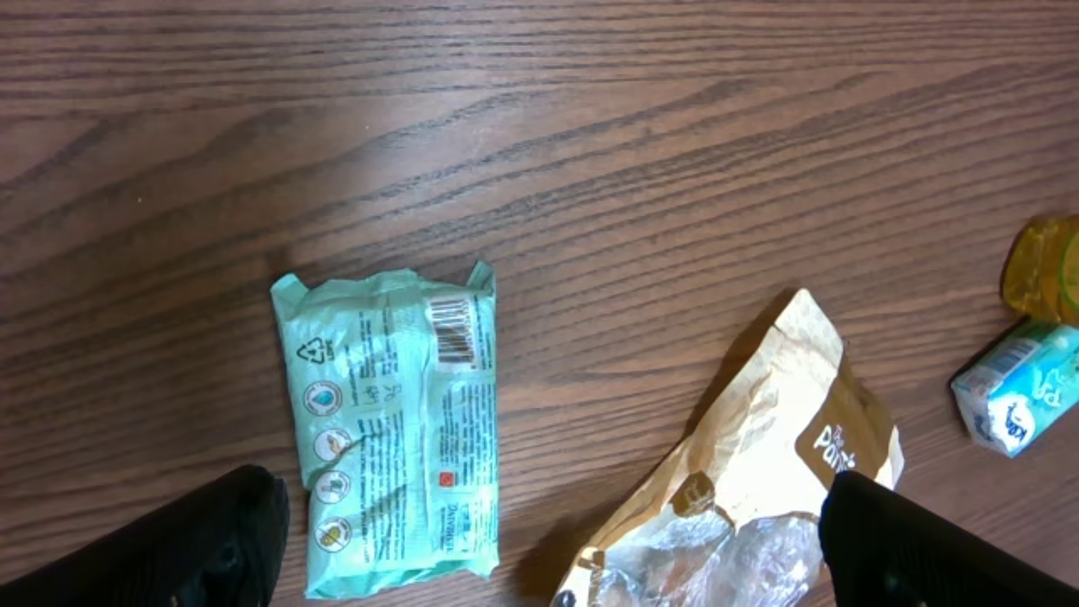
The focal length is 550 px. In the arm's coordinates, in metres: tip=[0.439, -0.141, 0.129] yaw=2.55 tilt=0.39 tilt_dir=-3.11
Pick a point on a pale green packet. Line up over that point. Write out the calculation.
Pale green packet: at (388, 336)
Where the gripper would land: (440, 330)
Offset right in the image ≈ -0.018 m
Offset up in the image ≈ 0.000 m
Image right, in the arm's axes = (cos(yaw), sin(yaw)) = (cos(2.55), sin(2.55)) = (-0.830, 0.558)
Image up, in the arm's axes = (-sin(yaw), cos(yaw)) = (-0.558, -0.830)
Move = offset right · image right + offset up · image up = -0.018 · (-0.830, 0.558) + 0.000 · (-0.558, -0.830) = (0.015, -0.010) m
Goal = tip + move = (0.439, -0.141) + (0.015, -0.010) = (0.454, -0.151) m
Distance to move = √(0.015² + (-0.010)²) = 0.018 m
Lined up before the move (within 0.02 m)? 0.018 < 0.02, so yes
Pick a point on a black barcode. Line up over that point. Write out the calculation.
Black barcode: at (450, 309)
Where the gripper would land: (440, 330)
Offset right in the image ≈ 0.005 m
Offset up in the image ≈ 0.007 m
Image right, in the arm's axes = (cos(yaw), sin(yaw)) = (cos(2.55), sin(2.55)) = (-0.830, 0.558)
Image up, in the arm's axes = (-sin(yaw), cos(yaw)) = (-0.558, -0.830)
Move = offset right · image right + offset up · image up = 0.005 · (-0.830, 0.558) + 0.007 · (-0.558, -0.830) = (-0.008, -0.003) m
Goal = tip + move = (0.439, -0.141) + (-0.008, -0.003) = (0.431, -0.144) m
Distance to move = √((-0.008)² + (-0.003)²) = 0.009 m
Lined up before the move (within 0.02 m)? 0.009 < 0.02, so yes
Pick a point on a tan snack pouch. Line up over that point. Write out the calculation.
Tan snack pouch: at (710, 542)
Where the gripper would land: (440, 330)
Offset right in the image ≈ 0.123 m
Offset up in the image ≈ -0.114 m
Image right, in the arm's axes = (cos(yaw), sin(yaw)) = (cos(2.55), sin(2.55)) = (-0.830, 0.558)
Image up, in the arm's axes = (-sin(yaw), cos(yaw)) = (-0.558, -0.830)
Move = offset right · image right + offset up · image up = 0.123 · (-0.830, 0.558) + (-0.114) · (-0.558, -0.830) = (-0.038, 0.163) m
Goal = tip + move = (0.439, -0.141) + (-0.038, 0.163) = (0.401, 0.022) m
Distance to move = √((-0.038)² + 0.163²) = 0.167 m
Lined up before the move (within 0.02 m)? 0.167 ≥ 0.02, so no
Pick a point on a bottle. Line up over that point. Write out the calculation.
Bottle: at (1039, 289)
Where the gripper would land: (440, 330)
Offset right in the image ≈ 0.337 m
Offset up in the image ≈ -0.005 m (measured in the arm's xy plane; from this camera angle, the point appears above the landing spot)
Image right, in the arm's axes = (cos(yaw), sin(yaw)) = (cos(2.55), sin(2.55)) = (-0.830, 0.558)
Image up, in the arm's axes = (-sin(yaw), cos(yaw)) = (-0.558, -0.830)
Move = offset right · image right + offset up · image up = 0.337 · (-0.830, 0.558) + (-0.005) · (-0.558, -0.830) = (-0.277, 0.192) m
Goal = tip + move = (0.439, -0.141) + (-0.277, 0.192) = (0.162, 0.051) m
Distance to move = √((-0.277)² + 0.192²) = 0.337 m
Lined up before the move (within 0.02 m)? 0.337 ≥ 0.02, so no
